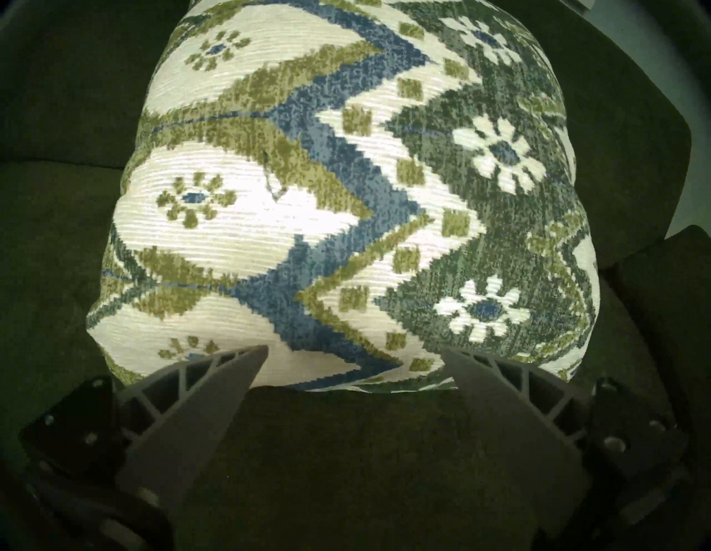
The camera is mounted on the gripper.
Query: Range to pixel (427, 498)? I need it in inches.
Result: 7.7 inches
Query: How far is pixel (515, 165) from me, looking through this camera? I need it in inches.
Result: 5.3 inches
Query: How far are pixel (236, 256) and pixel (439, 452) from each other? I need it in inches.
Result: 9.1 inches
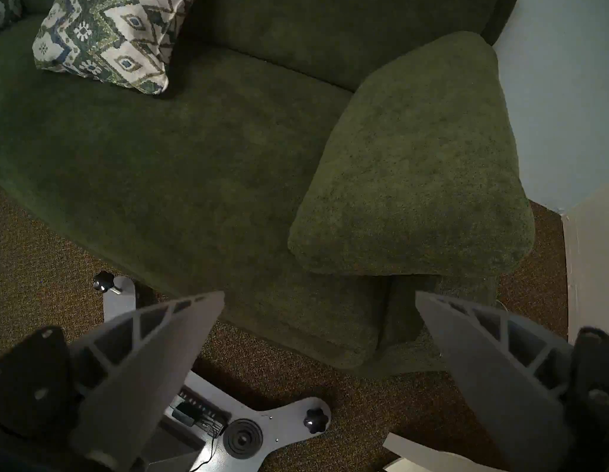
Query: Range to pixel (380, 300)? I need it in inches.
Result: 17.5 inches
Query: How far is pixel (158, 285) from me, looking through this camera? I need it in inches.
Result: 19.9 inches
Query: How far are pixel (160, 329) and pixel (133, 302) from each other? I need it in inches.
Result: 34.7 inches
